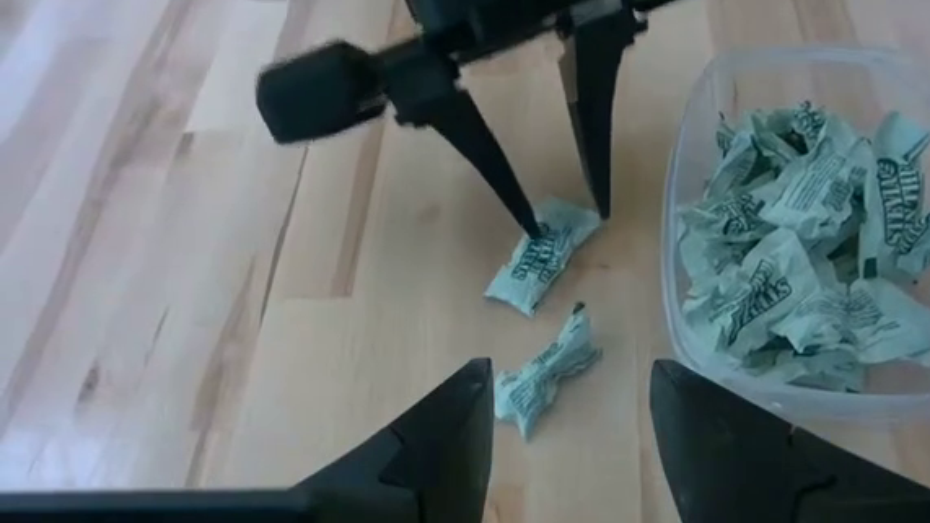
- Gripper needs to go left or right to reach the white packet at pixel (523, 282)?
- Left, I think.
- How much further along its pointing direction must the tool tip go to reach the level of the white packet at pixel (523, 282)? Use meters.
- 0.119 m.
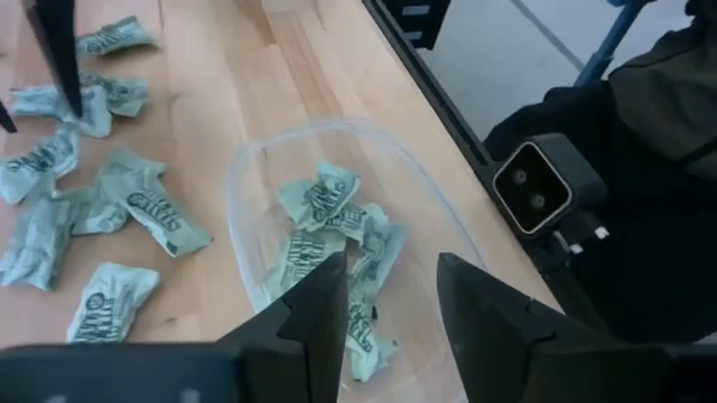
- Gripper needs to go left or right to reach the rectangular packet at pixel (120, 286)?
- Left, I think.
- How much further along its pointing direction must the tool tip go to reach the level of the rectangular packet at pixel (120, 286)? Use meters.
- 0.049 m.
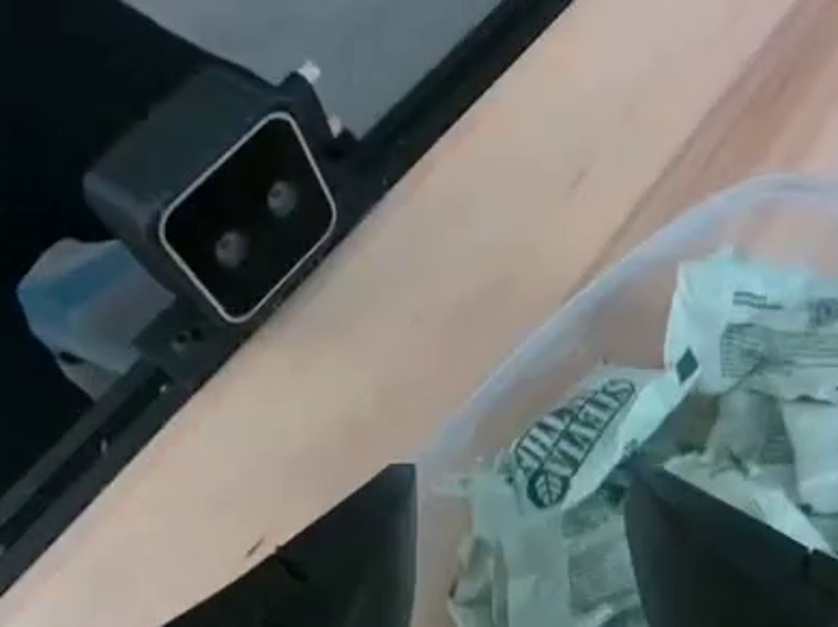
- Gripper needs to go left or right to reach the white packet at pixel (815, 336)?
- Right, I think.
- How much further along its pointing direction must the tool tip go to reach the level of the white packet at pixel (815, 336)? Use meters.
- 0.039 m.
